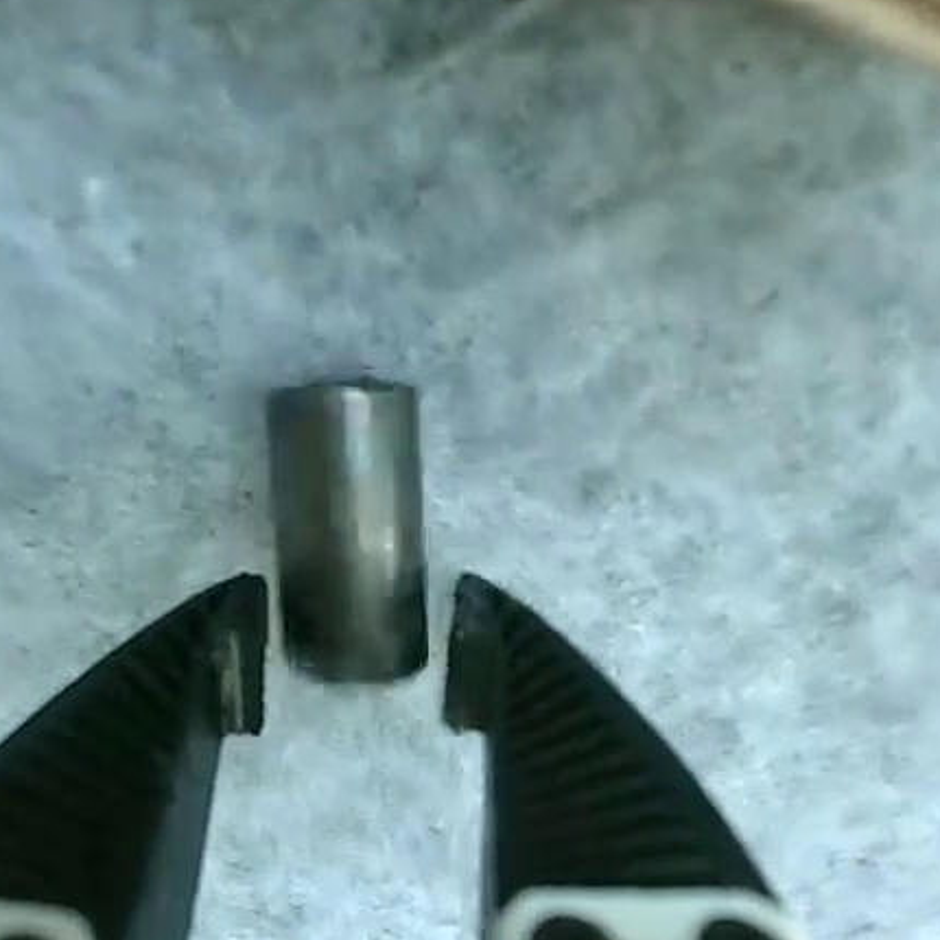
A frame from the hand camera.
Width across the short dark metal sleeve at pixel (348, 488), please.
roughly 1.8 cm

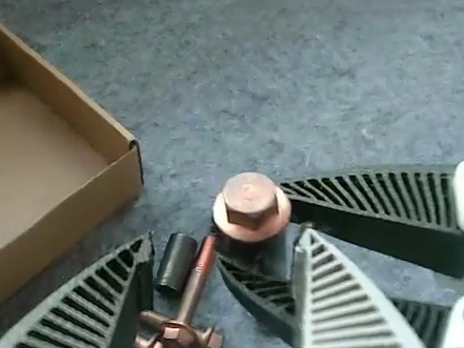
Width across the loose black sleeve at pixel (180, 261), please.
roughly 1.7 cm

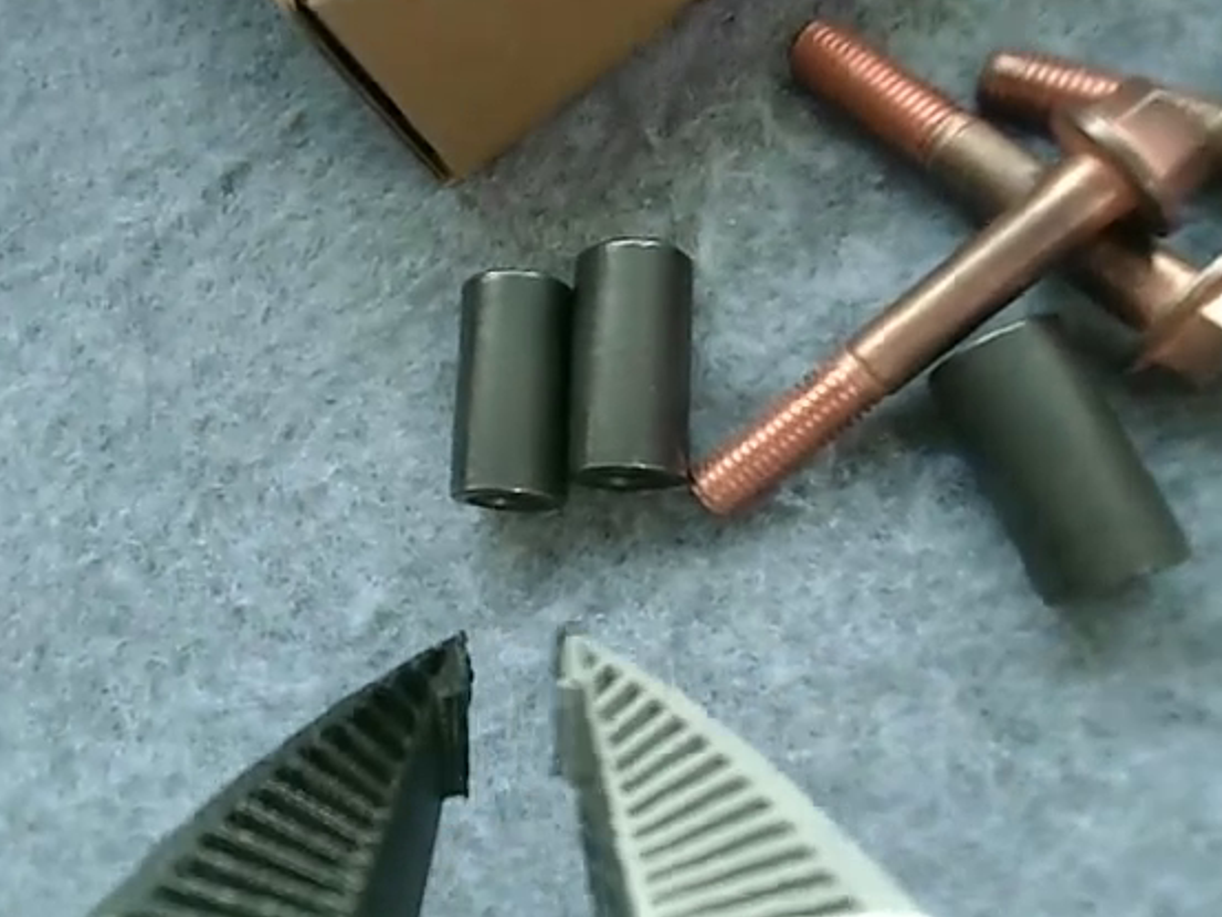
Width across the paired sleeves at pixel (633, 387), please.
roughly 3.5 cm

